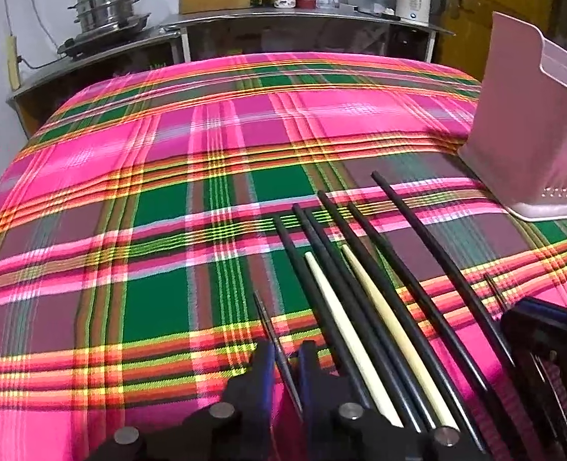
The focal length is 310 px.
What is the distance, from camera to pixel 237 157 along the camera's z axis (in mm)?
224

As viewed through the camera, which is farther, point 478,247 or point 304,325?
point 478,247

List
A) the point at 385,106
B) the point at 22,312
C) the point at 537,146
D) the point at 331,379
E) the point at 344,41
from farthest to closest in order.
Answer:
1. the point at 344,41
2. the point at 385,106
3. the point at 537,146
4. the point at 22,312
5. the point at 331,379

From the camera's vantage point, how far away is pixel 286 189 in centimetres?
19.7

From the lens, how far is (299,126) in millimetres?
258

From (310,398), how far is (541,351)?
0.109m

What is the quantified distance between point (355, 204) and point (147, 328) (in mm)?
137

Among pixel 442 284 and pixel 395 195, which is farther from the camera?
pixel 395 195

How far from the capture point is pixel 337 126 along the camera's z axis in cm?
25.7

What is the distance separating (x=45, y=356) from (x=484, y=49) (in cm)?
187.4

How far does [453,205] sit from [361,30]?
1.490 m

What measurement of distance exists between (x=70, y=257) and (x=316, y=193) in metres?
0.160

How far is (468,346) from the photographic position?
0.121 meters

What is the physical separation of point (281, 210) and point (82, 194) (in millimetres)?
154

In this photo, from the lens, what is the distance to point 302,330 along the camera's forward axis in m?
0.131

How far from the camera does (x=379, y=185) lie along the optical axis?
20.1cm

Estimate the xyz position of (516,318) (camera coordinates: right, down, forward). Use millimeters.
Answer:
(115, 39, 116)

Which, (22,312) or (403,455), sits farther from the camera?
(22,312)

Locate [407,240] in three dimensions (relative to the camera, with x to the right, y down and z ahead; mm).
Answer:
(70, 5, 167)

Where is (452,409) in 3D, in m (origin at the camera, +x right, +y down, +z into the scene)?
(0.072, 0.073, 0.100)

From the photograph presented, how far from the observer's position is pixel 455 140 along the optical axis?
0.258 meters

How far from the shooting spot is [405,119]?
0.277m

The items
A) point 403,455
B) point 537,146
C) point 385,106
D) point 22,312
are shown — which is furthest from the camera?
point 385,106
